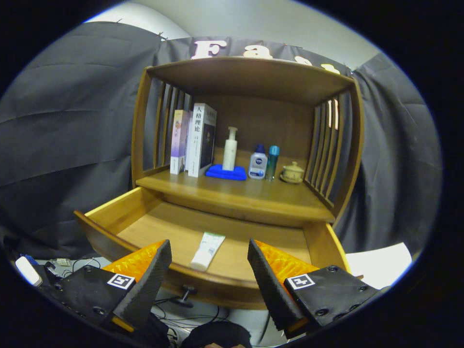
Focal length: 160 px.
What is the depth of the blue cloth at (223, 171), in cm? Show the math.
Real span ≈ 13.1 cm
Endpoints: (206, 170), (245, 174)
Span in pixels = √((245 − 206)² + (174 − 170)²) = 39 px
Depth = focal length × real span / span in pixels = 160 × 13.1 / 39 = 53.7 cm
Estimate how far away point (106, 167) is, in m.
0.787
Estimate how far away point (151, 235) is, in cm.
35.1
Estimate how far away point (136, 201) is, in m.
0.394
